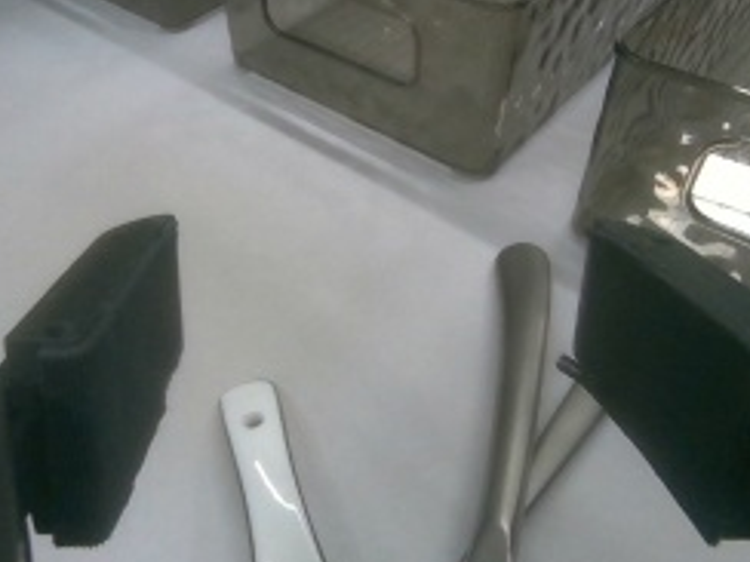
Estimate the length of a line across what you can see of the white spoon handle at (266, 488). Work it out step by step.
Real span ≈ 1.5 cm
Edge pixels: (244, 495), (298, 479)
Span in pixels = √((298 - 244)² + (495 - 479)²) = 56 px
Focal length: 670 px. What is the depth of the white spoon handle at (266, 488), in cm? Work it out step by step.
Distance from the camera = focal length × real span / span in pixels = 670 × 1.5 / 56 = 17.9 cm
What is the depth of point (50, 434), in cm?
6.8
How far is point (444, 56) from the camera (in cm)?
24.4
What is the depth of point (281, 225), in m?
0.260
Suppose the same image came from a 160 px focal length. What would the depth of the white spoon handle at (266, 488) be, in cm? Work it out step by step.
Distance from the camera = focal length × real span / span in pixels = 160 × 1.5 / 56 = 4.3 cm
